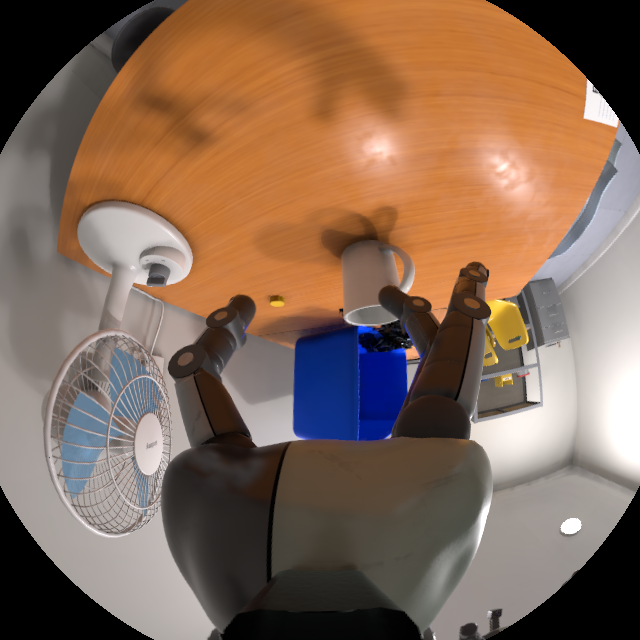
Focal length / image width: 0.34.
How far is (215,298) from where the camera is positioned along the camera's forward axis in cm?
42.9

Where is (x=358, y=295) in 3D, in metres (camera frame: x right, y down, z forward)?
(0.044, -0.028, 0.247)

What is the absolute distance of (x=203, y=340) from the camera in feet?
0.313

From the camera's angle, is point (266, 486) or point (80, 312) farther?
point (80, 312)

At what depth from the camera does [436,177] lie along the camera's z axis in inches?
6.38

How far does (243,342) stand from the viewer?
0.394ft

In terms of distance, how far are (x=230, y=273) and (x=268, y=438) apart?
25.63 inches

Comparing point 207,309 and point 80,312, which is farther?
point 207,309

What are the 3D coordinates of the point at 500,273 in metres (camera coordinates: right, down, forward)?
(0.363, -0.093, 0.324)

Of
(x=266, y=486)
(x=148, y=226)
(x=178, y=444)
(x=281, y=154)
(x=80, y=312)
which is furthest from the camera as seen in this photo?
(x=178, y=444)

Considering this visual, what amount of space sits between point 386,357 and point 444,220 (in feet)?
3.017

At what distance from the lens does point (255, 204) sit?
20.4 centimetres

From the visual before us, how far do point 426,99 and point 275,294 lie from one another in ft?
1.292

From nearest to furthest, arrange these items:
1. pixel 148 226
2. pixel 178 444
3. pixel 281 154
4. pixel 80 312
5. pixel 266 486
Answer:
pixel 266 486
pixel 281 154
pixel 148 226
pixel 80 312
pixel 178 444

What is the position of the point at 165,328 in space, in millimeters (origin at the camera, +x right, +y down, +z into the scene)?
(-379, 21, 440)

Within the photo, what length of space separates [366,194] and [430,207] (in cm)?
7.9

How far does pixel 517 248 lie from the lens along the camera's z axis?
0.243 metres

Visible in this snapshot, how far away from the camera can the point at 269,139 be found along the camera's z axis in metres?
0.132

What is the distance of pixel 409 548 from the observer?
1.6 cm

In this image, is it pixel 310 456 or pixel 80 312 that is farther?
pixel 80 312

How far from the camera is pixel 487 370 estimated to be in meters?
2.086

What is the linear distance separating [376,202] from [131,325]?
519mm

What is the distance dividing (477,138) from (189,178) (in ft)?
0.897
